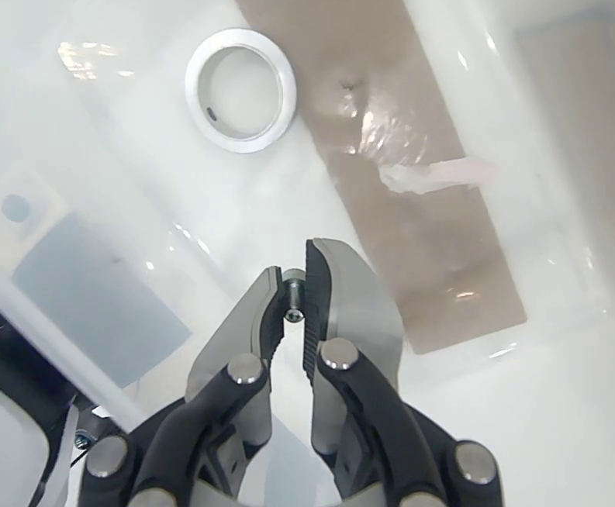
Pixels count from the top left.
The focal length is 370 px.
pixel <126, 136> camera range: 7.3 inches
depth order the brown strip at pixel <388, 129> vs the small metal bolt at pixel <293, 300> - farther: the brown strip
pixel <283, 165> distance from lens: 7.2 inches
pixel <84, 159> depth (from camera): 7.3 inches
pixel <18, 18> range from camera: 6.2 inches
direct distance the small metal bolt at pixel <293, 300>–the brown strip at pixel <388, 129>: 3.8 inches
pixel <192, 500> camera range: 2.3 inches
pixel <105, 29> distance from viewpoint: 6.5 inches
